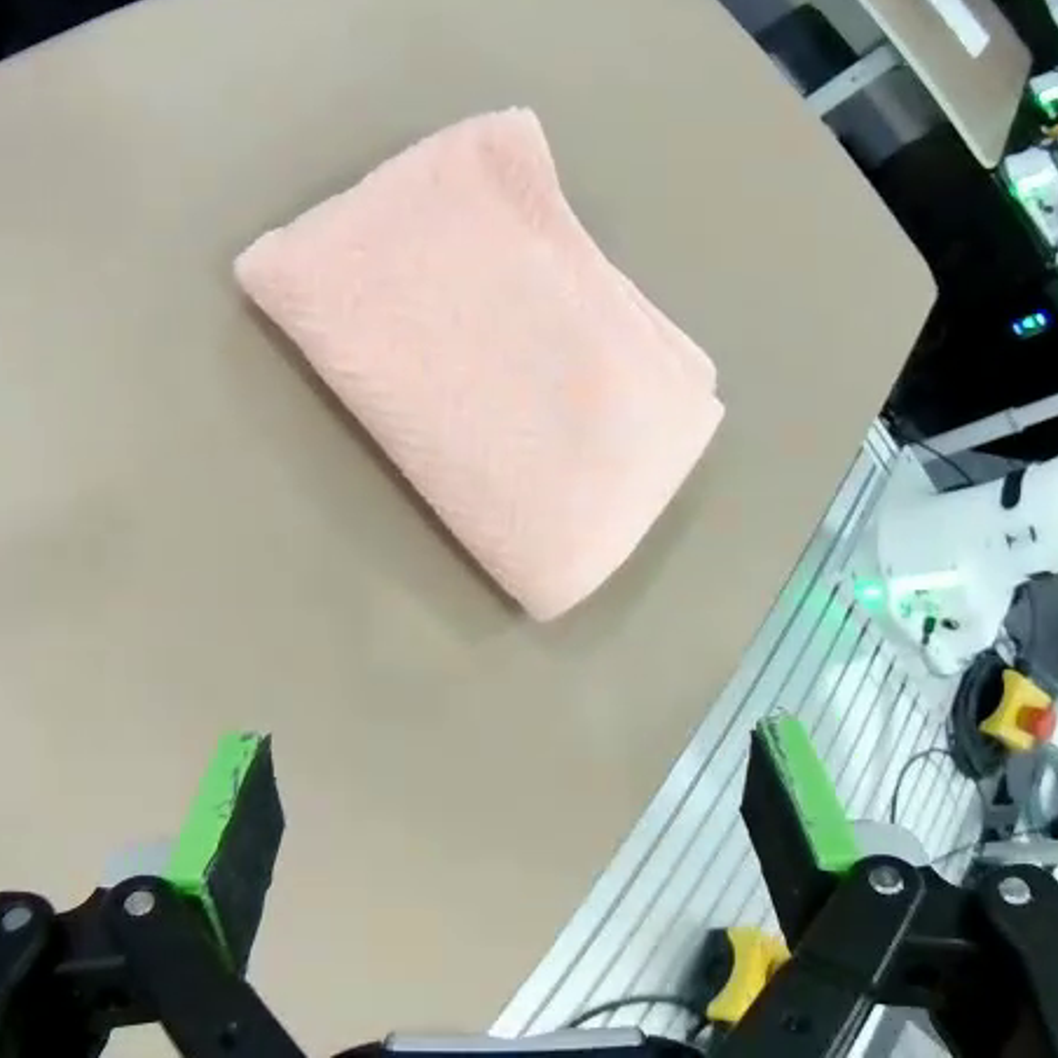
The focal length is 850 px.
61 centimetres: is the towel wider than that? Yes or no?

No.

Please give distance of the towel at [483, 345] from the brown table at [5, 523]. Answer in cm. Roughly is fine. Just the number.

26

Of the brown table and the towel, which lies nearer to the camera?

brown table

